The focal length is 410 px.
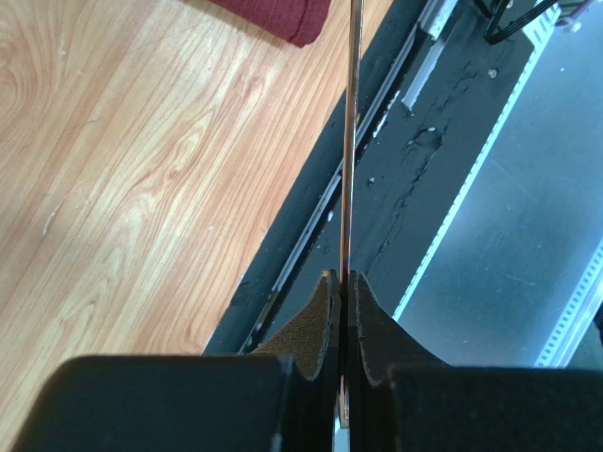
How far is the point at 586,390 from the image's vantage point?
2.9 centimetres

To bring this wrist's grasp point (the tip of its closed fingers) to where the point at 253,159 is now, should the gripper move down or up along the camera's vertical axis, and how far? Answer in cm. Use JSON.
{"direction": "up", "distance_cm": 6.3}

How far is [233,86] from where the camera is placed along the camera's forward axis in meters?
0.250

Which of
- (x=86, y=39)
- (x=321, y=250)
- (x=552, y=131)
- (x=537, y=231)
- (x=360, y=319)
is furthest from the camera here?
(x=537, y=231)

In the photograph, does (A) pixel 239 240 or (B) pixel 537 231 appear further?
(B) pixel 537 231

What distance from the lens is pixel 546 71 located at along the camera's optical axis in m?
0.380

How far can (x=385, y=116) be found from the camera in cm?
30.8

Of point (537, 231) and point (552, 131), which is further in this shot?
point (537, 231)

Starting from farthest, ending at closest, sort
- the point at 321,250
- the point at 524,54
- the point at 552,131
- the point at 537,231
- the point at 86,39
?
1. the point at 537,231
2. the point at 552,131
3. the point at 524,54
4. the point at 321,250
5. the point at 86,39

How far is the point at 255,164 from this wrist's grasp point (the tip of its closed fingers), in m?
0.145

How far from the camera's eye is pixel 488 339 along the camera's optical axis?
475 millimetres

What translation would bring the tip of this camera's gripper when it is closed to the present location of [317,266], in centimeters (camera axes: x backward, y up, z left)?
(-17.2, -1.1, 0.3)

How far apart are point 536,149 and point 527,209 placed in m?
0.068

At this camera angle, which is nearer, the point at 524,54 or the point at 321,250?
the point at 321,250

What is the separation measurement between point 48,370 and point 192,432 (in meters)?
0.268

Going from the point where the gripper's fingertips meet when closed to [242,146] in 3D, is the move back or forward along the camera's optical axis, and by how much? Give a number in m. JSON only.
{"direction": "forward", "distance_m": 0.115}

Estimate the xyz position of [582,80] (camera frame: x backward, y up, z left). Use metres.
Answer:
(-0.415, 0.161, -0.309)

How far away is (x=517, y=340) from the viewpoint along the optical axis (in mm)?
516

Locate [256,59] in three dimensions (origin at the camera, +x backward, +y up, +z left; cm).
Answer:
(-25.1, 10.1, 2.6)

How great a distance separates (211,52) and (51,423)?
0.238 m

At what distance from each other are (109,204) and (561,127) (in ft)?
1.458

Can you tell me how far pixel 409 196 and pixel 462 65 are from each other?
11.7cm

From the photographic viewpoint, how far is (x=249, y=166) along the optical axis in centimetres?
27.0

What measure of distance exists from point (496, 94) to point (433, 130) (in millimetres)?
82

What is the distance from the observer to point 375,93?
1.003 feet

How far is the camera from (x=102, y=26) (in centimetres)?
21.2

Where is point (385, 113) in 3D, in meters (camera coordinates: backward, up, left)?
(-0.308, 0.086, -0.065)
